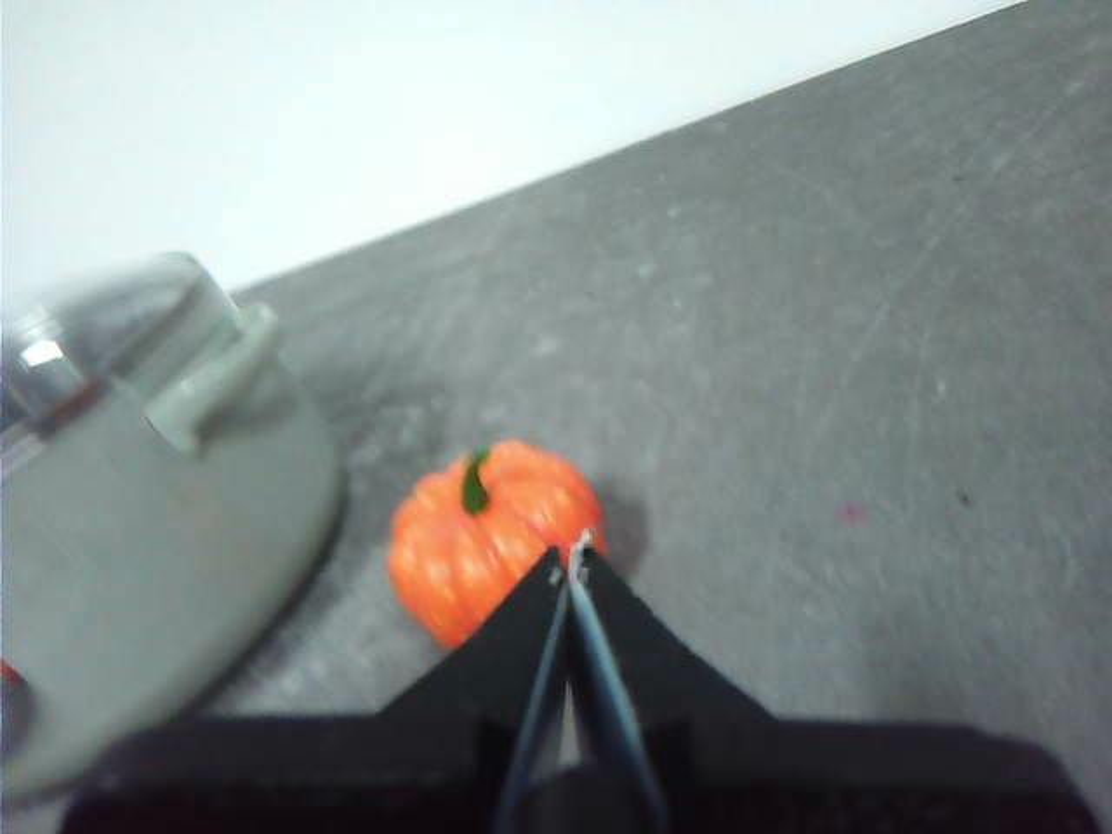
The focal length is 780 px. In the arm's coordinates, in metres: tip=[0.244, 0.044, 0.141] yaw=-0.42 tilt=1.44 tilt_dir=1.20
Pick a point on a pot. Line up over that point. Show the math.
Pot: at (141, 523)
Going straight down, the gripper lands: below the picture
Gap right in the picture ~ -0.183 m
Gap up in the picture ~ 0.136 m
Picture right, in the arm's axes = (cos(yaw), sin(yaw)) = (cos(-0.42), sin(-0.42)) = (0.913, -0.408)
Picture up, in the arm's axes = (-sin(yaw), cos(yaw)) = (0.408, 0.913)
Move = gap right * picture right + gap up * picture up = -0.183 * (0.913, -0.408) + 0.136 * (0.408, 0.913) = (-0.112, 0.199) m
Target = tip + move = (0.244, 0.044) + (-0.112, 0.199) = (0.132, 0.243) m
Length of the move = sqrt((-0.112)**2 + 0.199**2) = 0.228 m
Already lined up (within 0.02 m)? 0.228 >= 0.02, so no
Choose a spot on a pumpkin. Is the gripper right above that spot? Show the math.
Pumpkin: at (478, 530)
Going straight down, the gripper lands: below the picture
Gap right in the picture ~ -0.060 m
Gap up in the picture ~ 0.121 m
Picture right, in the arm's axes = (cos(yaw), sin(yaw)) = (cos(-0.42), sin(-0.42)) = (0.913, -0.408)
Picture up, in the arm's axes = (-sin(yaw), cos(yaw)) = (0.408, 0.913)
Move = gap right * picture right + gap up * picture up = -0.060 * (0.913, -0.408) + 0.121 * (0.408, 0.913) = (-0.005, 0.135) m
Target = tip + move = (0.244, 0.044) + (-0.005, 0.135) = (0.239, 0.179) m
Length of the move = sqrt((-0.005)**2 + 0.135**2) = 0.135 m
Lined up (within 0.02 m)? 0.135 >= 0.02, so no
